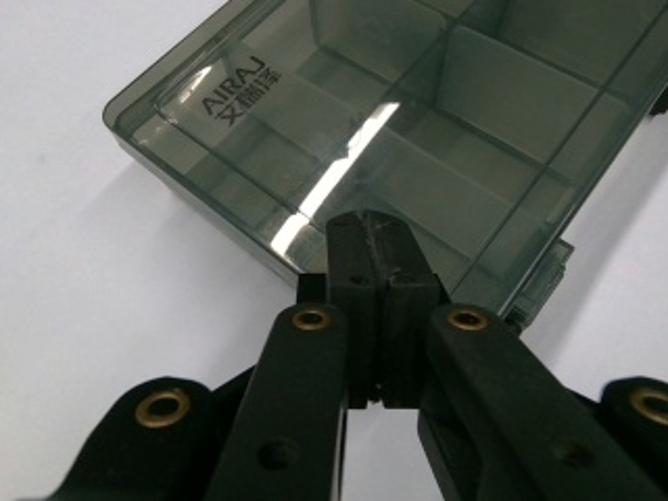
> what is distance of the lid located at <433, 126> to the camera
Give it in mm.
Looks like 185mm.
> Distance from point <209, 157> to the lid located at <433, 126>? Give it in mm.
Around 94mm, point to point.
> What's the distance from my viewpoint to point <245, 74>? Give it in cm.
The camera is 15.1cm from point <245, 74>.
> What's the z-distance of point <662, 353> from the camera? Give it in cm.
Roughly 14.4cm.
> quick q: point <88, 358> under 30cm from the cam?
yes
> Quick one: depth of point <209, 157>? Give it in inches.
Around 5.5in.
